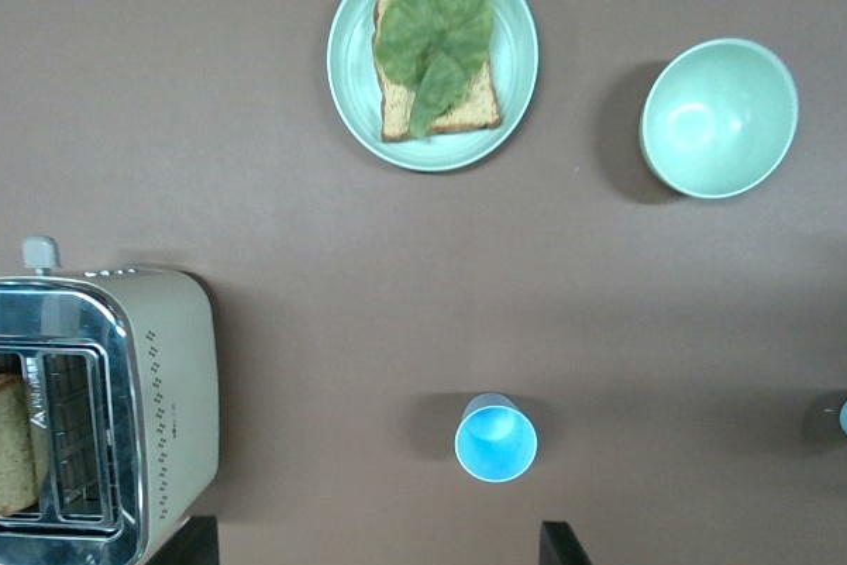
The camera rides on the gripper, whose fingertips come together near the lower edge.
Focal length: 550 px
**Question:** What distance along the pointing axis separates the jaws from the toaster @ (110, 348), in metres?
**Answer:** 0.261 m in the pointing direction.

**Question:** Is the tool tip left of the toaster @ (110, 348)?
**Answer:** nope

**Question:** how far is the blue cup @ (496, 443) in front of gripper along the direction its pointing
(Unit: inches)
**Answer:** Roughly 16.2 in ahead of the tips.

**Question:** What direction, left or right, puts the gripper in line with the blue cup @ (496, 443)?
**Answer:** Going by the photo, right.

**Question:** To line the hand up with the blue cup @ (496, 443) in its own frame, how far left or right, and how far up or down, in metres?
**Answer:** Shift 0.097 m right and 0.079 m down.

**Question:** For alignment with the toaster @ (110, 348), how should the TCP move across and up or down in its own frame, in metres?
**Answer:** The gripper should go 0.226 m left and 0.036 m up.

